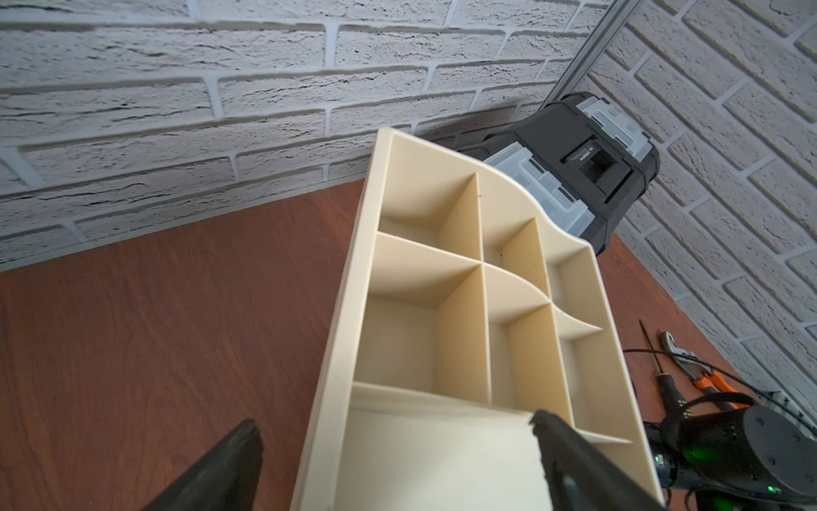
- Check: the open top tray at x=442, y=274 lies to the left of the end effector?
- No.
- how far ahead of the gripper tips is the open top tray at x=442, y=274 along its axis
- Approximately 79 millimetres.
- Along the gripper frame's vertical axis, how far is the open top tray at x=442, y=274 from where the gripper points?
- Up: 10 millimetres.
